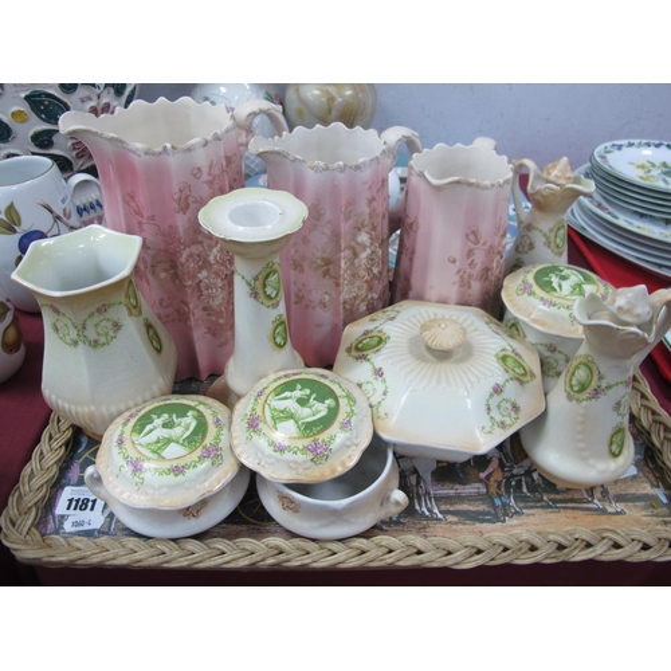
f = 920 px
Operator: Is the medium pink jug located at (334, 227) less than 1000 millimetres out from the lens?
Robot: Yes.
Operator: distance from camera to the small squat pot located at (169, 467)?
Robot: About 569 millimetres.
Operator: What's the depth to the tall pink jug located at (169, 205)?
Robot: 610 millimetres or so.
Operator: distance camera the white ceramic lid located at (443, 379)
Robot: About 607 millimetres.
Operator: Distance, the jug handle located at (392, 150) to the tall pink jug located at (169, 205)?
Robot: They're about 157 millimetres apart.
